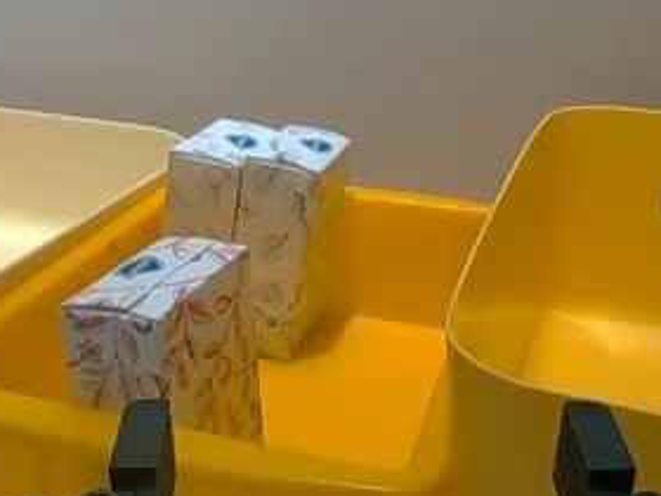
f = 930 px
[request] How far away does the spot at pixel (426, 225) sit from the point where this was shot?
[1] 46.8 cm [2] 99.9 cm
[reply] 1
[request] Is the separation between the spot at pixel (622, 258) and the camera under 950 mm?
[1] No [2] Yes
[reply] 2
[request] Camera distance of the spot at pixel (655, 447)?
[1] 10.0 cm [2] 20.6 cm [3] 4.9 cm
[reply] 2
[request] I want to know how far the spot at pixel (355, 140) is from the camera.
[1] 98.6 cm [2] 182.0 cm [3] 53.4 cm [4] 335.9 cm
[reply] 3
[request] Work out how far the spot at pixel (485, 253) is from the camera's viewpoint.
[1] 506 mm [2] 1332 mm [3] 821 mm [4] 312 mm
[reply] 4
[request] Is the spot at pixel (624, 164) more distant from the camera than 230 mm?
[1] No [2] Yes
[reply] 2
